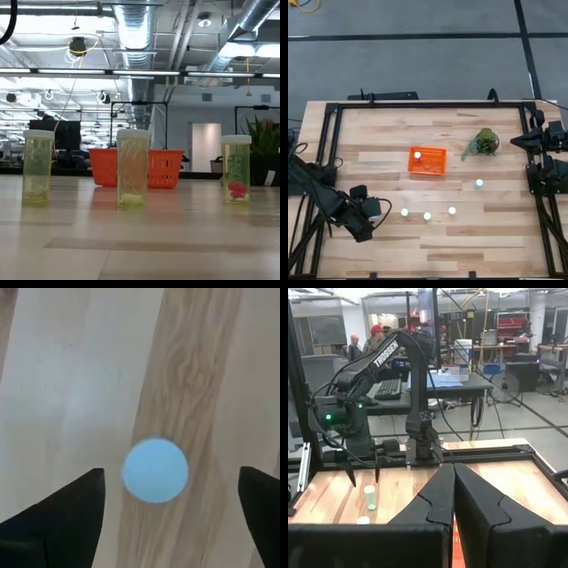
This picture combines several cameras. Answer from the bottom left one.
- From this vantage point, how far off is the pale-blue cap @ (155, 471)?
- It's roughly 12.3 cm from the lens.
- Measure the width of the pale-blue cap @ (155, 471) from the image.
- 2.7 cm or so.
